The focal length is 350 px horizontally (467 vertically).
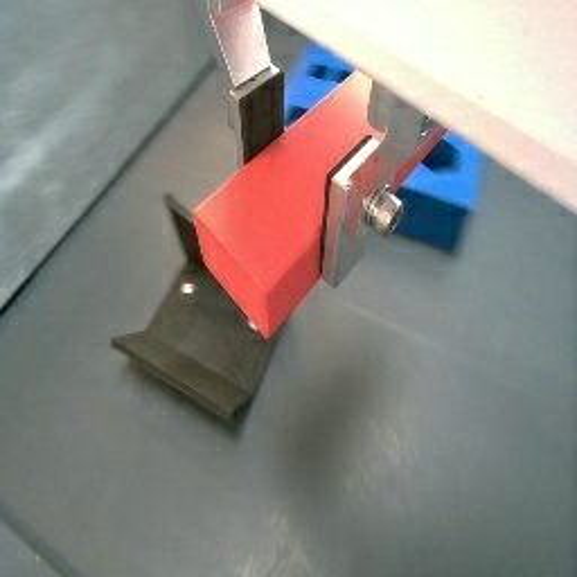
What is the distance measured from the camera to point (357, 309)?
336mm

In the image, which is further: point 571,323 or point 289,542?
point 571,323

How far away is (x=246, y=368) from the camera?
1.018 ft

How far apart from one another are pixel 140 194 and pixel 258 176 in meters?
0.348

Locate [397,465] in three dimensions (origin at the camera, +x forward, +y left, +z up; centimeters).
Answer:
(27.1, -9.0, -10.3)

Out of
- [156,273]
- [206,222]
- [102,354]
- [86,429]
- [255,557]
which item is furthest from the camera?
[156,273]

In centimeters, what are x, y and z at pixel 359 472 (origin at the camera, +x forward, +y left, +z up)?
(27.1, -6.0, -10.7)

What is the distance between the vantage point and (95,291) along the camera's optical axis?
1.215ft

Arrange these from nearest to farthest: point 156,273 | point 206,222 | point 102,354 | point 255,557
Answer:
1. point 206,222
2. point 255,557
3. point 102,354
4. point 156,273

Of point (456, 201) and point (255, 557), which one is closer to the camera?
point (255, 557)

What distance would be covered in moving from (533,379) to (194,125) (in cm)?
45.0

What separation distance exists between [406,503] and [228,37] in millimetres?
256

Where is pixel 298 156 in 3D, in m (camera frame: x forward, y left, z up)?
(0.136, -0.006, 0.038)

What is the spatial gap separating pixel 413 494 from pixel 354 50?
258 mm

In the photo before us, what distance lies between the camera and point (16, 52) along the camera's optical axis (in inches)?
15.80

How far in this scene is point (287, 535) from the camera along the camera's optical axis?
0.839ft

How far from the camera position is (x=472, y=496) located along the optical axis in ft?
0.844

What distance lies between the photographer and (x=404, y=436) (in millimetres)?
281

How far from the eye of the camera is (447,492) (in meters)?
0.260

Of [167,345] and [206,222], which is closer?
[206,222]

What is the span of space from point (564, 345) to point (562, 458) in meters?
0.079

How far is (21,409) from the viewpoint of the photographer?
31.6 centimetres
